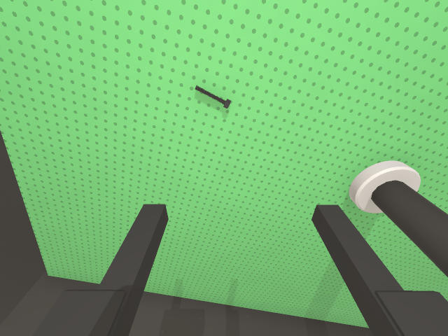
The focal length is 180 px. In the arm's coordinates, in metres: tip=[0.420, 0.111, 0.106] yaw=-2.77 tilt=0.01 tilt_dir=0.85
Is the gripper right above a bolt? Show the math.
Bolt: pixel (219, 99)
Spot straight below the gripper: (232, 126)
Offset right in the image ≈ -0.018 m
Offset up in the image ≈ 0.035 m
Image right, in the arm's axes = (cos(yaw), sin(yaw)) = (cos(-2.77), sin(-2.77)) = (-0.932, -0.363)
Image up, in the arm's axes = (-sin(yaw), cos(yaw)) = (0.363, -0.932)
Move = offset right × image right + offset up × image up = -0.018 × (-0.932, -0.363) + 0.035 × (0.363, -0.932) = (0.029, -0.026) m
Target = tip + move = (0.420, 0.111) + (0.029, -0.026) = (0.449, 0.085) m
Distance to move = √(0.029² + (-0.026)²) = 0.039 m
Lined up (within 0.02 m)? 0.039 ≥ 0.02, so no
